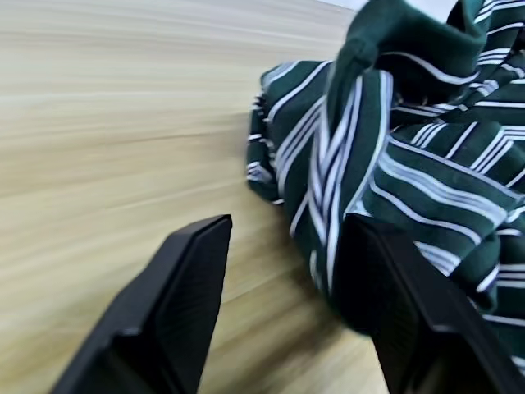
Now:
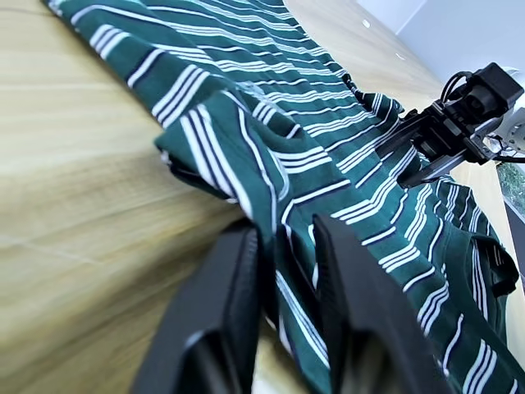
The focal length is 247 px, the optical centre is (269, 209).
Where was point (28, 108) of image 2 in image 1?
[156, 216]
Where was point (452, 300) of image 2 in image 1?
out of view
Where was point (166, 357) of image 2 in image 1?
on the gripper
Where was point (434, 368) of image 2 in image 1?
on the gripper
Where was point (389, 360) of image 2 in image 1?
on the gripper
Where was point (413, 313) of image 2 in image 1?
on the gripper
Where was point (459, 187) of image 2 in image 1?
out of view
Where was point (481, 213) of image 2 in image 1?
out of view
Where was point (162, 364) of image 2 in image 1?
on the gripper
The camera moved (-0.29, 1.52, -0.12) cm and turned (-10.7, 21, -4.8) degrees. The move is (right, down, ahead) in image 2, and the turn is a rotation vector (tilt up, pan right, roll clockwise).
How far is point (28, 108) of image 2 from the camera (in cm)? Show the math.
In image 1: (156, 216)
Lens distortion: small
With the camera's turn undone = (156, 216) rotated by (10.7, -21, 4.8) degrees = (15, 147)
Disparity in y = 147 − 108 = 39 px
Pixels from centre = 147 − 209 = -62 px
Depth = (focal length × move down − pixels from centre × move ahead) / disparity = (247 × 1.52 − (-62) × (-0.12)) / 39 = (375.44 − 7.44) / 39 = 368 / 39 = 9.4 cm
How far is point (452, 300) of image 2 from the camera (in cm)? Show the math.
In image 1: out of view, so can't triangulate
Depth ≈ 18.0 cm
